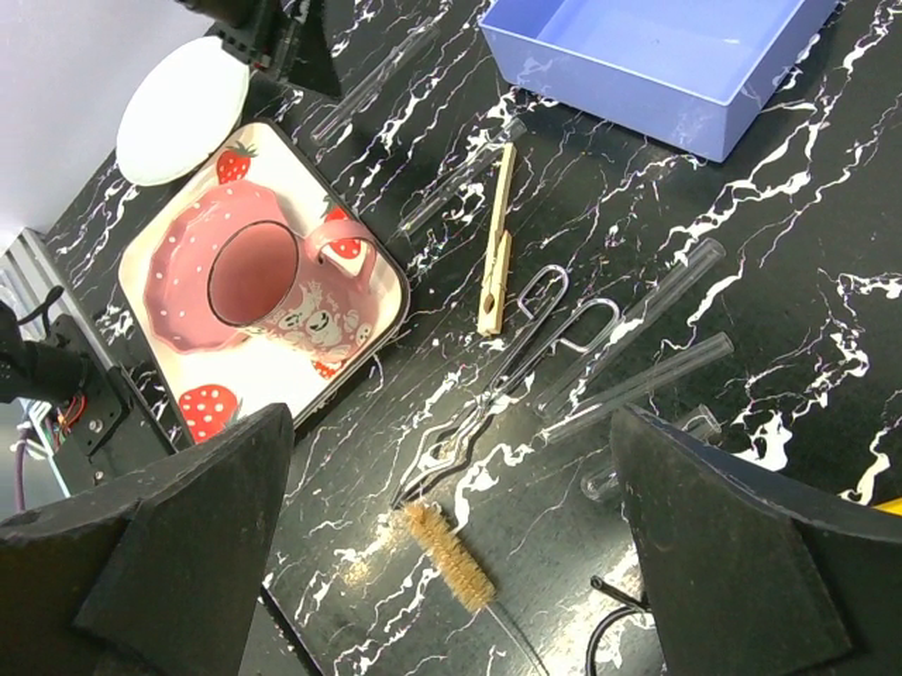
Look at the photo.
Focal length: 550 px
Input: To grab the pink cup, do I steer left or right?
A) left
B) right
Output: A)
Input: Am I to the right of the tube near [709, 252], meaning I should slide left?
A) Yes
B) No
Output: B)
